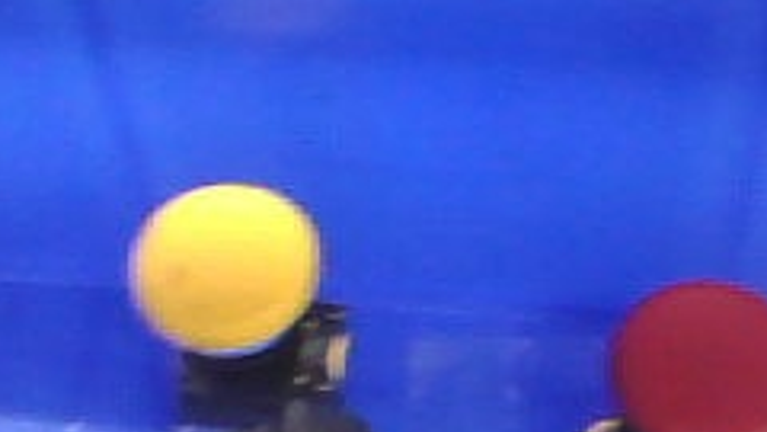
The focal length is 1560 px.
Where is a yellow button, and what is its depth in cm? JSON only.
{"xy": [222, 270], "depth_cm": 30.5}
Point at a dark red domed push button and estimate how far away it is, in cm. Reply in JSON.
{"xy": [711, 366], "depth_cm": 28.5}
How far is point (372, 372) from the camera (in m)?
0.369
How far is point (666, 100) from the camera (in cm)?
30.5
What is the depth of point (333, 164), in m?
0.338
